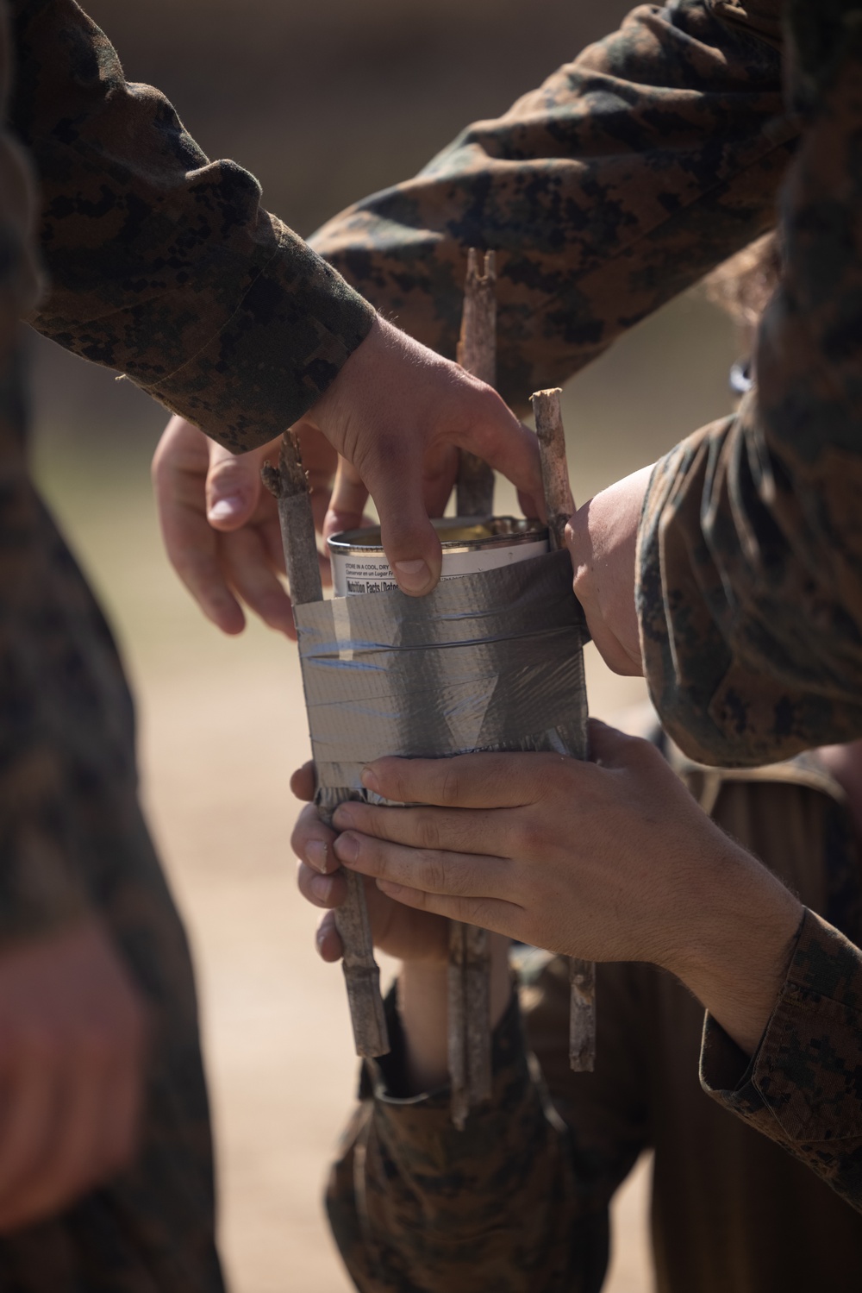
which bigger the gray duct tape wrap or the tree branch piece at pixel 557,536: the tree branch piece
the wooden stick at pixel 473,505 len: 41.6 centimetres
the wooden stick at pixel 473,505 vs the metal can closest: the metal can
